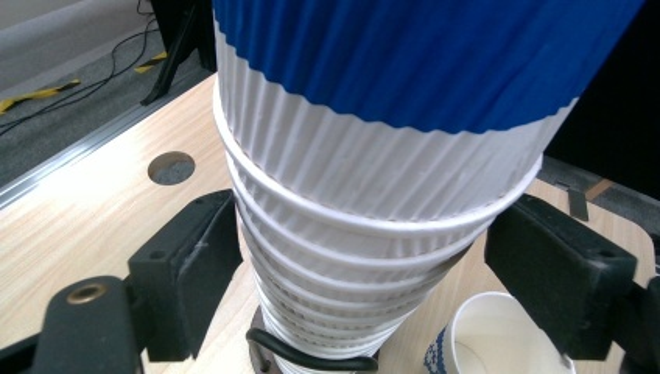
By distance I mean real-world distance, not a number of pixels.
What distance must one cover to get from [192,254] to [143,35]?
6.507 feet

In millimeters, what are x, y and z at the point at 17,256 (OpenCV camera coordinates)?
(-276, 61, 296)

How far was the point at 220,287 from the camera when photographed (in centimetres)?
8.3

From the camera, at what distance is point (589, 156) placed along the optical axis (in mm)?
1251

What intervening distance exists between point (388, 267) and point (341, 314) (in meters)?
0.026

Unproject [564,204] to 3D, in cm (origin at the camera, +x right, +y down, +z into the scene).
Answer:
(28.9, 2.2, 41.5)

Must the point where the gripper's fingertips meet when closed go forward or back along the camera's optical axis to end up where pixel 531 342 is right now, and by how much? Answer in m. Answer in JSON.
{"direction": "forward", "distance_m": 0.124}

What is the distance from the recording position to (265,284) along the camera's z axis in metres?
0.095

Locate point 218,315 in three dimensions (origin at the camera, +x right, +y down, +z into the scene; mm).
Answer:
(-96, 110, 287)

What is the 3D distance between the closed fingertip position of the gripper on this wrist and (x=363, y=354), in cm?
7.3

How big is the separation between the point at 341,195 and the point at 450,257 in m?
0.033

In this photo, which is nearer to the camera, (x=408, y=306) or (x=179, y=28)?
(x=408, y=306)

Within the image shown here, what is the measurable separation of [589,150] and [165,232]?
1535 millimetres

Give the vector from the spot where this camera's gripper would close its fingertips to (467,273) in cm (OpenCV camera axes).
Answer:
(12.9, 8.0, 22.7)

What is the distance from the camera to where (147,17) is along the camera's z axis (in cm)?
174.2

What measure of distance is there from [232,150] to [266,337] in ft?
0.423

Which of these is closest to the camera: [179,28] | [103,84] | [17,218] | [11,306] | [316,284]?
[316,284]

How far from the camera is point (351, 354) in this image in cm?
13.8

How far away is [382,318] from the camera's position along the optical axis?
0.088m

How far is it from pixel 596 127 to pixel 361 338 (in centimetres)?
141.9

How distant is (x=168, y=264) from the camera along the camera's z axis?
63 millimetres

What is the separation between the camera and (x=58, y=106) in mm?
1296

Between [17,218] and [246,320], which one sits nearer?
[246,320]

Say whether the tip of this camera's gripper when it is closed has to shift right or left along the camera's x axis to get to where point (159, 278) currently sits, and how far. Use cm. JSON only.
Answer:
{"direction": "left", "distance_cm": 4.2}

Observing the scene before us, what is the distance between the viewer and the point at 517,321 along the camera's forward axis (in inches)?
9.44

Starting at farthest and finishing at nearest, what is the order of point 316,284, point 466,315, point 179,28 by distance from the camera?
point 179,28
point 466,315
point 316,284

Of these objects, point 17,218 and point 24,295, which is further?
point 17,218
